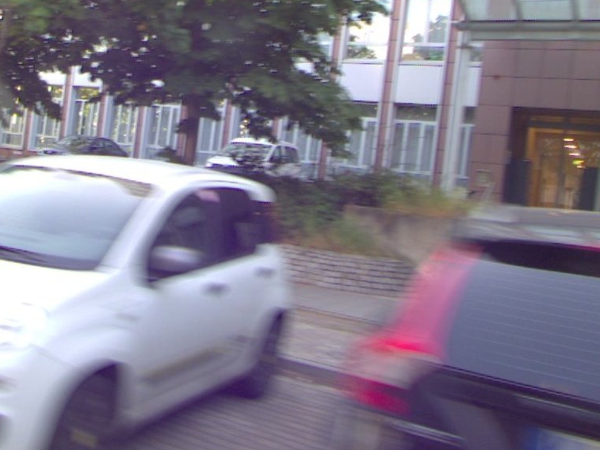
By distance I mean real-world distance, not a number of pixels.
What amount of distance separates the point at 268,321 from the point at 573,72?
16.1 m

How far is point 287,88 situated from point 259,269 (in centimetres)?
824

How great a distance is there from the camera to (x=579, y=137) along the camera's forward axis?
82.6 feet

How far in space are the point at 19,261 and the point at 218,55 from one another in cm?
977

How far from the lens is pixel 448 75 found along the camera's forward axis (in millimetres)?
25799

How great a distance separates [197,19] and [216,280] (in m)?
9.08

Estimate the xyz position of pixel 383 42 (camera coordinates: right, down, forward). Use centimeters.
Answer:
(270, -598, 2727)

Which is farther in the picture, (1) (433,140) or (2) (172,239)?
(1) (433,140)

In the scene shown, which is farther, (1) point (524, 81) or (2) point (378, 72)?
(2) point (378, 72)

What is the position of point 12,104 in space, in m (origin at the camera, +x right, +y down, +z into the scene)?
(-5.66, -2.28, 14.65)

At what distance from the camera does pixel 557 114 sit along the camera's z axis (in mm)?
20307

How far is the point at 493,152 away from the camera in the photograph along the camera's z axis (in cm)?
2009

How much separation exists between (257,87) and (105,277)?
963 centimetres

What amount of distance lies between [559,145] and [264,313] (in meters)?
24.2

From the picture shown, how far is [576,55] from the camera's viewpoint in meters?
19.5

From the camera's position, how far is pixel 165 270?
3.89 meters

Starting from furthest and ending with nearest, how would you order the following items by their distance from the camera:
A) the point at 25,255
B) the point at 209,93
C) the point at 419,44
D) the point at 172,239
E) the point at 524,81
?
the point at 419,44 > the point at 524,81 > the point at 209,93 > the point at 172,239 > the point at 25,255

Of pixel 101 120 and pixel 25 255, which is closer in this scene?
pixel 25 255

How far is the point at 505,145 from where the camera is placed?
2000 cm

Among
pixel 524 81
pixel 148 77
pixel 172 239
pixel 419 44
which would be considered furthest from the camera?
pixel 419 44

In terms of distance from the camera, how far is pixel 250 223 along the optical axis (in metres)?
5.32

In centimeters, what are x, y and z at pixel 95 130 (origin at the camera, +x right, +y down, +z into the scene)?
(-819, -365, 3047)

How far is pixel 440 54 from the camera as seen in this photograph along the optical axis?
26.3 metres
